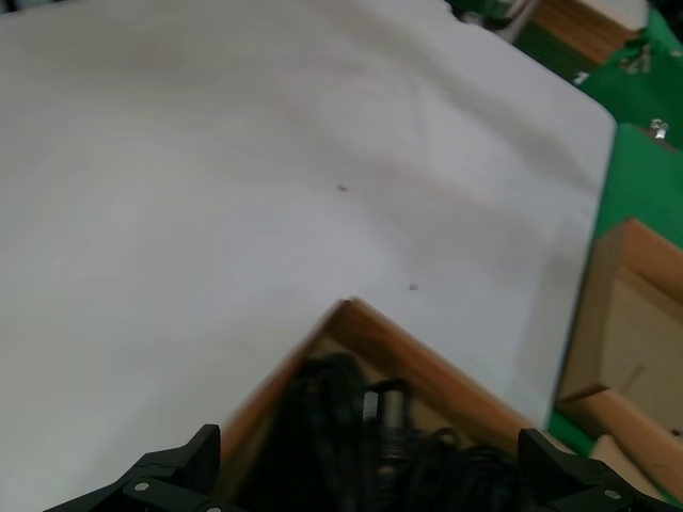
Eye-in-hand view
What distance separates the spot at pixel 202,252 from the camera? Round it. 32 centimetres
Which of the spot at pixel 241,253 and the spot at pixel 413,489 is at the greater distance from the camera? the spot at pixel 241,253
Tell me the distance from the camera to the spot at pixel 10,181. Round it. 30 centimetres
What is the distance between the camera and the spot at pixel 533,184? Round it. 52 centimetres
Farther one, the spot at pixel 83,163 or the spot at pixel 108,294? the spot at pixel 83,163
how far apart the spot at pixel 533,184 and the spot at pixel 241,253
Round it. 38 centimetres
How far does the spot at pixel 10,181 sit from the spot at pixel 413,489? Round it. 35 centimetres
